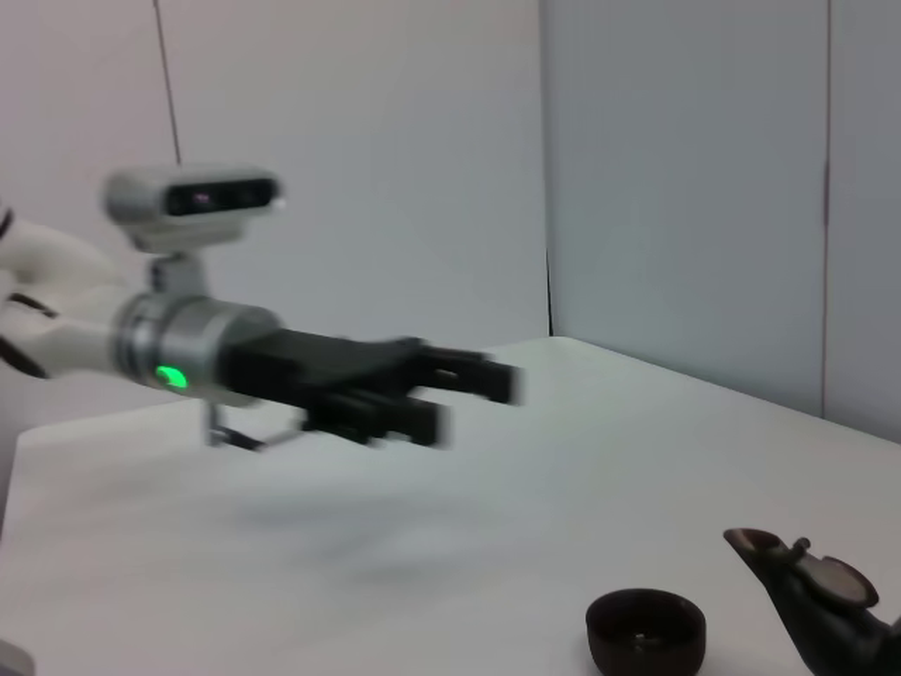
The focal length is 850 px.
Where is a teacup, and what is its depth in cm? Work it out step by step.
Position in the image: (645, 628)
Edges: (587, 632), (706, 632)
Size in pixels = 706 − 587 = 119 px
Actual size ≈ 5.0 cm
Distance = focal length × actual size ÷ size in pixels = 850 × 5.0 ÷ 119 = 35.7 cm
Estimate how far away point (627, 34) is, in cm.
83.2
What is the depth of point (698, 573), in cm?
46.6
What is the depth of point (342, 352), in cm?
47.3
